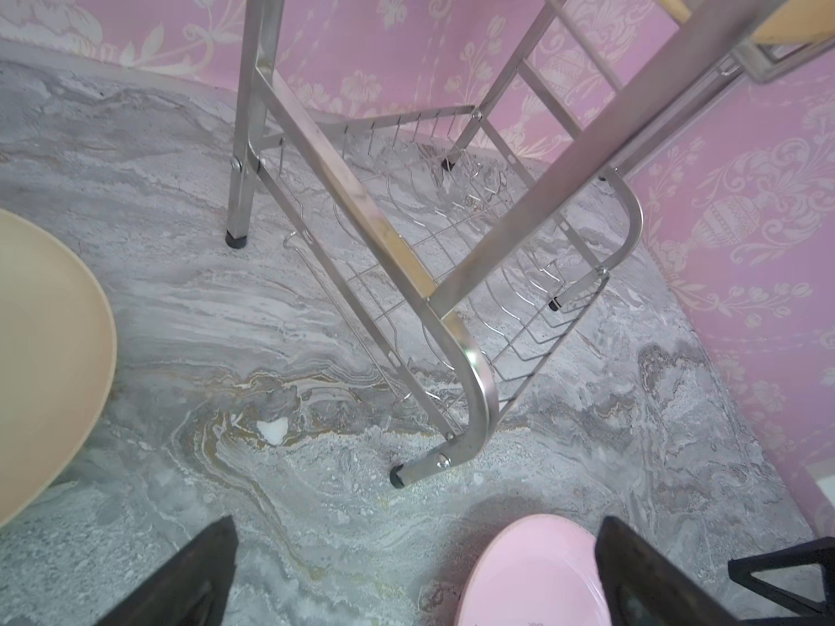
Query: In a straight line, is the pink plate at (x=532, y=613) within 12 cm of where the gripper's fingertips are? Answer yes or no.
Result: No.
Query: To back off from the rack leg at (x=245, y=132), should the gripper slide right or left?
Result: right
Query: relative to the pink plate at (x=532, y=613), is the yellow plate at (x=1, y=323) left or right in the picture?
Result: left
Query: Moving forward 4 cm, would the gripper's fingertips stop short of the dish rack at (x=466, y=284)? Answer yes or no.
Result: Yes.
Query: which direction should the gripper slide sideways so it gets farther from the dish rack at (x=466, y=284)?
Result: left
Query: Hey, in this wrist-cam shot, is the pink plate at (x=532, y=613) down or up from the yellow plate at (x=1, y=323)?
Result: down
